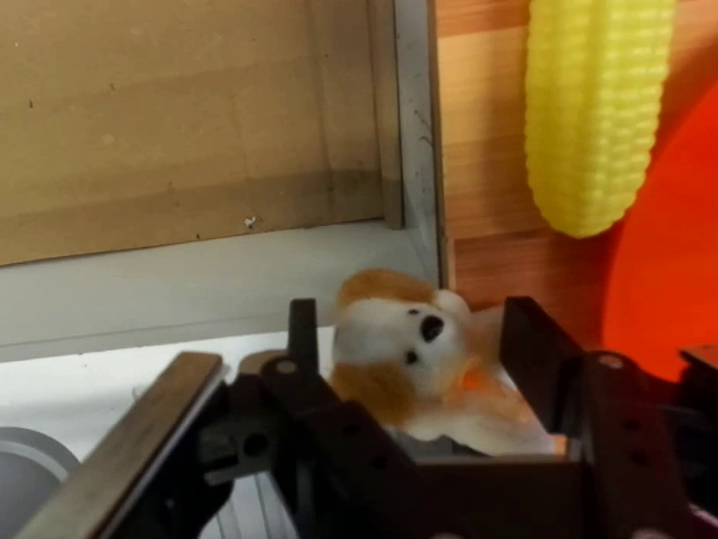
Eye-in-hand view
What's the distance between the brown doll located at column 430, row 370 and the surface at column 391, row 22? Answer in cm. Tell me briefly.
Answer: Straight line: 15.2 centimeters.
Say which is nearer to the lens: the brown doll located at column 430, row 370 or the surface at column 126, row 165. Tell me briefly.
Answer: Going with the brown doll located at column 430, row 370.
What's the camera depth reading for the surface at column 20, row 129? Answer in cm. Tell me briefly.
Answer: It's roughly 25.2 centimeters from the lens.
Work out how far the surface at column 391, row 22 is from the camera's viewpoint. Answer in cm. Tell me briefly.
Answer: Somewhere near 24.1 centimeters.
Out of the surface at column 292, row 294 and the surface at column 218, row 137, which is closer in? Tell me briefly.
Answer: The surface at column 292, row 294 is in front.
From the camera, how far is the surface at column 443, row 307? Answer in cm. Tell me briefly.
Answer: 17.7 centimeters from the camera.
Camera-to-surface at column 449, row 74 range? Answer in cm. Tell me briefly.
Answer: It's about 16.1 centimeters away.
